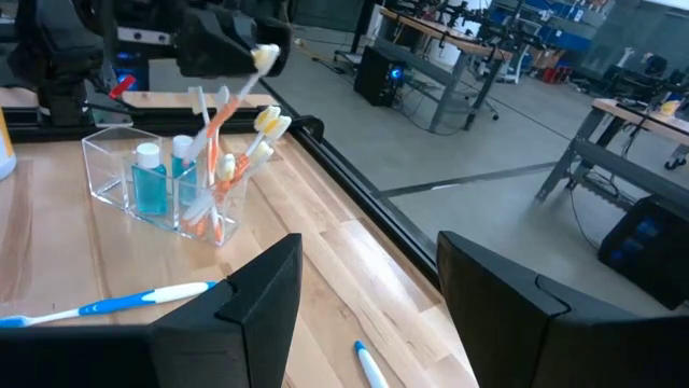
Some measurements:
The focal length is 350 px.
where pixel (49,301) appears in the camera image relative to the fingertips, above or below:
below
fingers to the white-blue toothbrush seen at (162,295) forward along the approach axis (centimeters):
18.6
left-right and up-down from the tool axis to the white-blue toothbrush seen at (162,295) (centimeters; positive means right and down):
[-18.7, 16.0]
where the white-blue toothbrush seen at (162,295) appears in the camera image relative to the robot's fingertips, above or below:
below
